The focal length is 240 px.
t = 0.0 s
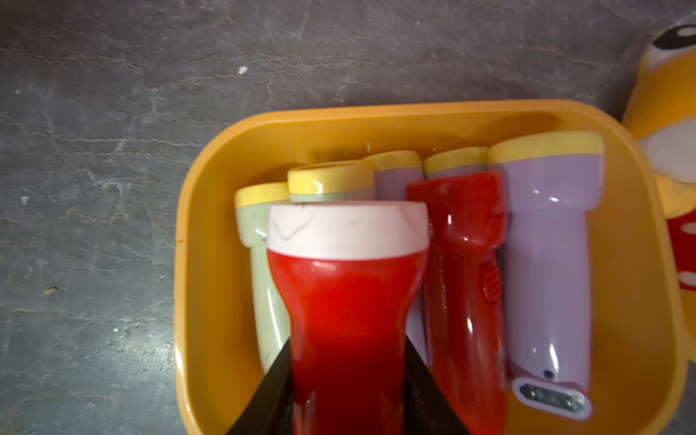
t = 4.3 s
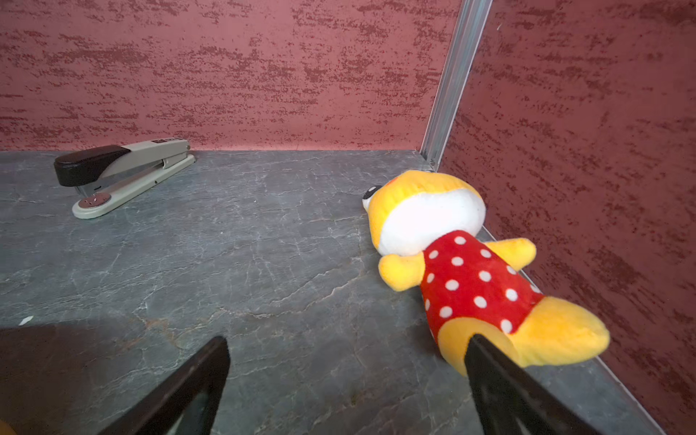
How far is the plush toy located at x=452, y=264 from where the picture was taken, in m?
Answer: 0.190m
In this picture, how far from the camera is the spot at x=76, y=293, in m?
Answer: 0.209m
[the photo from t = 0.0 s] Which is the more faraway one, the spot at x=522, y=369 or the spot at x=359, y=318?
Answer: the spot at x=522, y=369
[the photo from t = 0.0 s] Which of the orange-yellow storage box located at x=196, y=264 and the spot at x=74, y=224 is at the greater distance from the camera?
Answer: the spot at x=74, y=224
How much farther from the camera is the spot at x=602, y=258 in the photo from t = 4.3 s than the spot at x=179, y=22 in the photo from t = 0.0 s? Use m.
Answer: 0.052m
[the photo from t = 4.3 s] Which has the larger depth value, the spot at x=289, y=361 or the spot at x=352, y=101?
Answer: the spot at x=352, y=101
